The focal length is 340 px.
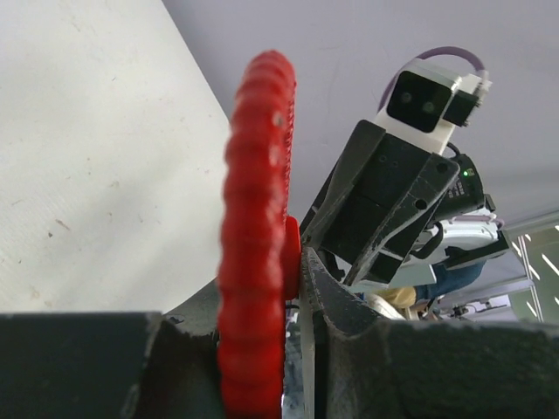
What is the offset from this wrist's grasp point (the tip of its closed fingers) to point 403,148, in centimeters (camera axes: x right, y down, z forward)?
(9.1, -6.5, 10.3)

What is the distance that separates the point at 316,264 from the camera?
0.385 ft

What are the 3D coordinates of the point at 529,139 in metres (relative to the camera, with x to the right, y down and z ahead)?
(0.518, -0.153, 0.701)

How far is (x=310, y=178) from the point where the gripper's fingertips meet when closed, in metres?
0.676

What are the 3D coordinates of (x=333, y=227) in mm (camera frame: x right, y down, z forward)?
(41, 11, 263)

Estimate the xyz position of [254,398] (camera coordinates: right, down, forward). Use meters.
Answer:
(-0.005, 0.033, 0.060)

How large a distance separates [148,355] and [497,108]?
32.32 inches

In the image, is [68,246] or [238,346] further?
[68,246]

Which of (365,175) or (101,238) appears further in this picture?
(101,238)

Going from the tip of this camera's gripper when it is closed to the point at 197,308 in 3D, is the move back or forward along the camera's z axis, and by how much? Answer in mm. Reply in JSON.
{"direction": "back", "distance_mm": 69}

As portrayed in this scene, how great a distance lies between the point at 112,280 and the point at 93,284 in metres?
0.021

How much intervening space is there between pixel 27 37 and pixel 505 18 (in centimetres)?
73.3

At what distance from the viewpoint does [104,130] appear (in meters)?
0.396

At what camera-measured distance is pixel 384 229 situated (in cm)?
20.5

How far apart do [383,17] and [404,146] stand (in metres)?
0.510

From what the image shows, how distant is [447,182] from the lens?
229 mm

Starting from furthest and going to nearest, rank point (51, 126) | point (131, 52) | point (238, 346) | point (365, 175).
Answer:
point (131, 52) → point (51, 126) → point (365, 175) → point (238, 346)

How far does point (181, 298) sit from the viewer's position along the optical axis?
418 mm

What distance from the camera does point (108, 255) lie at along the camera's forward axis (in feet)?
1.126

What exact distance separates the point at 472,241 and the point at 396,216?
1.148ft

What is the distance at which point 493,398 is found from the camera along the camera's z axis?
0.095ft

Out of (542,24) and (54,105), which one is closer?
(54,105)

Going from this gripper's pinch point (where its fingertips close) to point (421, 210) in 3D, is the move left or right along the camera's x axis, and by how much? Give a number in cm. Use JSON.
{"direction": "right", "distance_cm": 9.1}

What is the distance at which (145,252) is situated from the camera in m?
0.390

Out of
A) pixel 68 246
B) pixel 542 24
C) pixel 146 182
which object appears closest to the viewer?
pixel 68 246

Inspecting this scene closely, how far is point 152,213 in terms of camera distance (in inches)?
16.62

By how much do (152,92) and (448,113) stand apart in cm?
42.2
